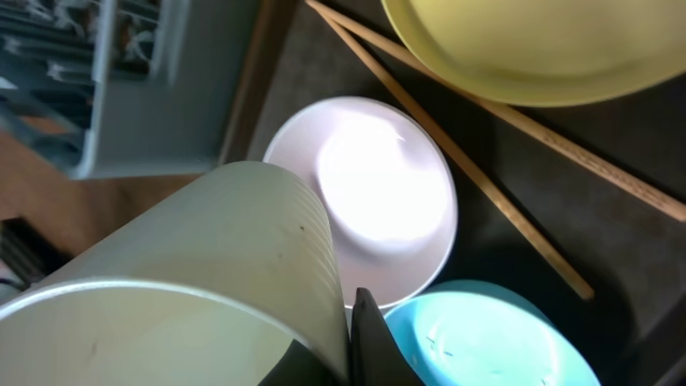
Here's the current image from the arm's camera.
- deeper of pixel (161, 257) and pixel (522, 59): Pixel (522, 59).
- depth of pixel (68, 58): 0.259 metres.
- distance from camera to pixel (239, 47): 0.259 metres.
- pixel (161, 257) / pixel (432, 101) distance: 0.183 metres.
